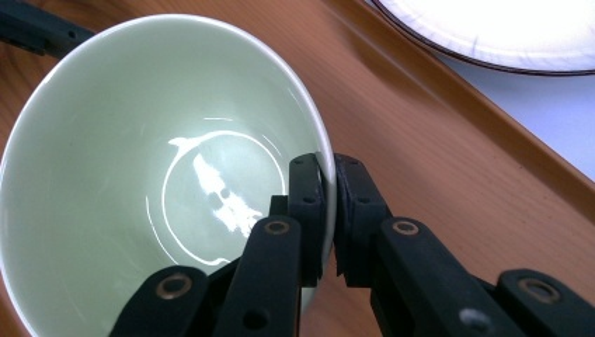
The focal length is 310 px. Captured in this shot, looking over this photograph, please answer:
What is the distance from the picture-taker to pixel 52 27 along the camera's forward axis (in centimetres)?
12.7

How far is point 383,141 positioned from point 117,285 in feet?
0.427

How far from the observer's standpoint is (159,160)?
150 mm

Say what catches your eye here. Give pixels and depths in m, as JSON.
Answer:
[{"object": "plate", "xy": [491, 27], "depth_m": 0.139}, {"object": "green bowl", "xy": [141, 174], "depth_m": 0.145}]

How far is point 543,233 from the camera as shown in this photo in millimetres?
130

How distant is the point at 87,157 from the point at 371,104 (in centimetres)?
12.5

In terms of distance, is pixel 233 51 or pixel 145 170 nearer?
pixel 233 51

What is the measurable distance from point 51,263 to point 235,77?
0.086m

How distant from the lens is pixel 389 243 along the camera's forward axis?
0.066 metres

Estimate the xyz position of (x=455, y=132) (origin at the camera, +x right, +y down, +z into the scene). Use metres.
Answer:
(0.073, -0.016, 0.140)

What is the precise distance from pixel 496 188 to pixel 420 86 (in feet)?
0.189

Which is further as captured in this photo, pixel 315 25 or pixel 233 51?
pixel 315 25

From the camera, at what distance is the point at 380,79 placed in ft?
0.492

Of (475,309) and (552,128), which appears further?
(552,128)

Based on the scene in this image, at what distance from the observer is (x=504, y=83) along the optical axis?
14.0 cm

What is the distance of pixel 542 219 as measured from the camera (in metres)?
0.130

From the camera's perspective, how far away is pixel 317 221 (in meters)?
0.075

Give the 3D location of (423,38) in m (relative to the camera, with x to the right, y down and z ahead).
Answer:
(0.051, -0.052, 0.122)
